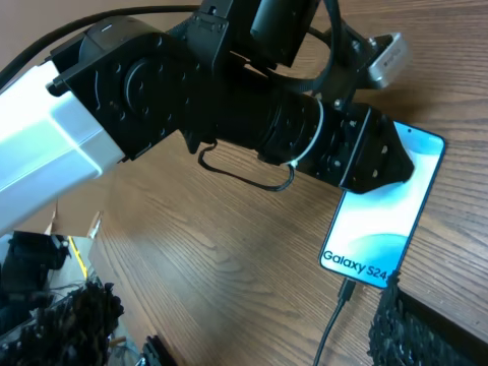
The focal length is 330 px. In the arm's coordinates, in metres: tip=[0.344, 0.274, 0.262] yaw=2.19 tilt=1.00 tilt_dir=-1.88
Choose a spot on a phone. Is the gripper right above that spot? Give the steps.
Phone: at (377, 214)
Where the gripper would land: (460, 293)
Error right in the image: about -0.058 m
Error up in the image: about 0.076 m
Image right, in the arm's axes = (cos(yaw), sin(yaw)) = (cos(2.19), sin(2.19)) = (-0.580, 0.814)
Image up, in the arm's axes = (-sin(yaw), cos(yaw)) = (-0.814, -0.580)
Move = error right * image right + error up * image up = -0.058 * (-0.580, 0.814) + 0.076 * (-0.814, -0.580) = (-0.028, -0.091) m
Target = tip + move = (0.344, 0.274) + (-0.028, -0.091) = (0.316, 0.183) m
Distance to move = sqrt((-0.028)^2 + (-0.091)^2) = 0.095 m
Lined up (within 0.02 m)? 0.095 >= 0.02, so no
